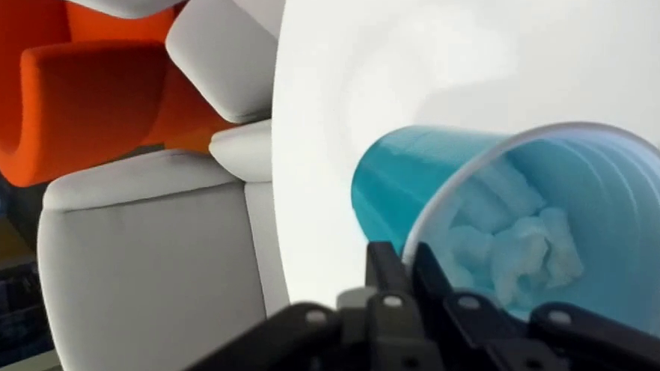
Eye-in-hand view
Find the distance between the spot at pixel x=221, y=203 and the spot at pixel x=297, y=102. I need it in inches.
~23.9 inches.
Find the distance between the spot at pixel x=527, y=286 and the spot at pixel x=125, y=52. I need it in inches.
~46.7 inches.
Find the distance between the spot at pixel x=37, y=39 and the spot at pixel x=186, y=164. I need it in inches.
~38.3 inches.
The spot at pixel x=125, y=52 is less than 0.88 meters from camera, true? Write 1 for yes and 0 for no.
0
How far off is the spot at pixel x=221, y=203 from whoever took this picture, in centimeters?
~108.0 centimeters.
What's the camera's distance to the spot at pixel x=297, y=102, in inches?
~20.2 inches.
